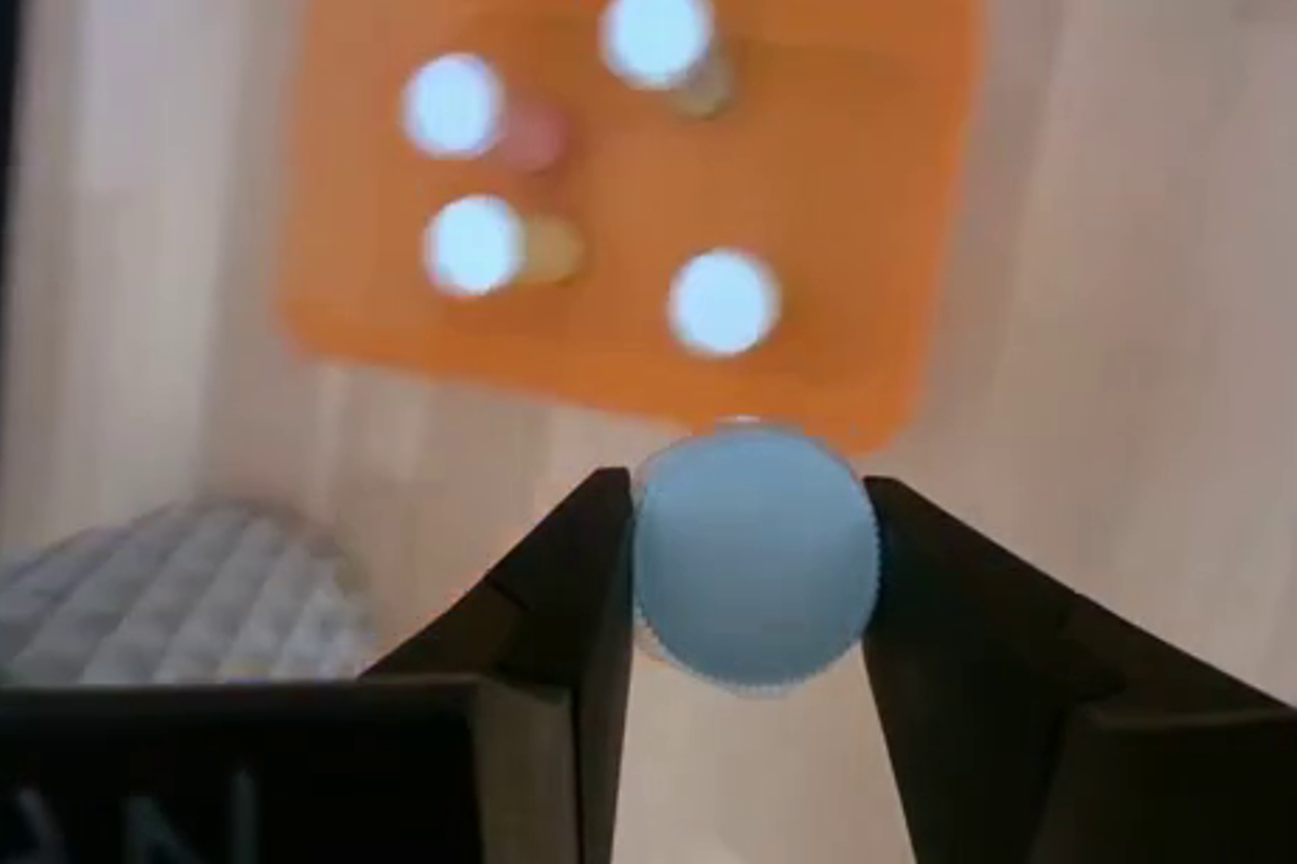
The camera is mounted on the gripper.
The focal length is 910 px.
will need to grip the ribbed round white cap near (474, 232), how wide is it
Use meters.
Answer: Roughly 0.027 meters.
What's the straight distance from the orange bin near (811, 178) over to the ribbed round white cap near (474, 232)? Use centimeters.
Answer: Roughly 10.9 centimeters.
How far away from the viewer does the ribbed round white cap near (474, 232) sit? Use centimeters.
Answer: Roughly 25.2 centimeters.
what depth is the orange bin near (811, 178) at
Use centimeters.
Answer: Roughly 29.2 centimeters.
